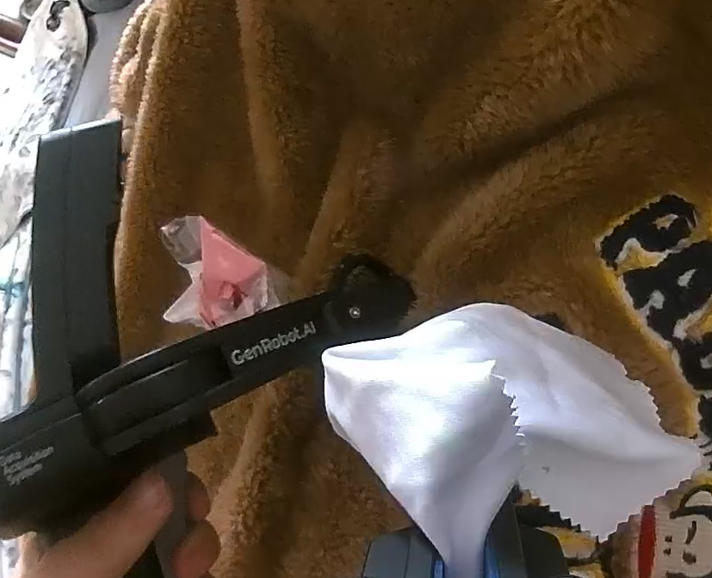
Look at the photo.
The distance from the camera to the white cloth at pixel (502, 400) is 0.092 m.
Between the spot at (670, 129) and the spot at (158, 308), the one lying at greater depth is the spot at (158, 308).
The spot at (585, 496) and the spot at (625, 31) differ in depth, and the closer of them is the spot at (585, 496).
From the viewpoint of this photo, the spot at (410, 495) is 0.095 m away.
Looking through the camera, the spot at (401, 7) is about 0.177 m away.
The spot at (529, 481) lies at roughly 0.096 m from the camera.
The vector from the spot at (670, 129) to the white cloth at pixel (502, 400) has a length of 0.130 m.
